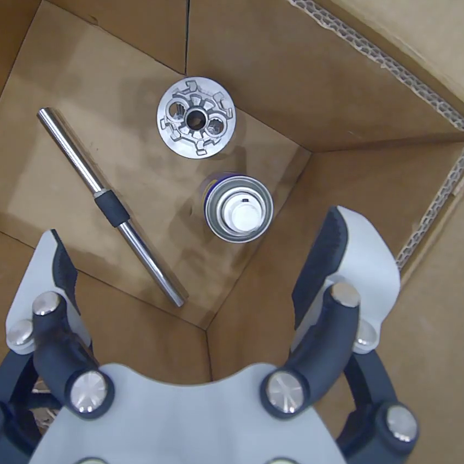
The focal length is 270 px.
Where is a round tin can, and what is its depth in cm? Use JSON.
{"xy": [238, 205], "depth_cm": 15.7}
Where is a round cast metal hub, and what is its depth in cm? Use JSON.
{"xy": [197, 110], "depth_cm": 20.0}
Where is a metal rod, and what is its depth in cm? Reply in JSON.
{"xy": [48, 116], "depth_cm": 23.5}
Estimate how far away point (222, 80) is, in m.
0.204
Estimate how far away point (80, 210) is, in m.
0.265
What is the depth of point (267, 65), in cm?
15.0
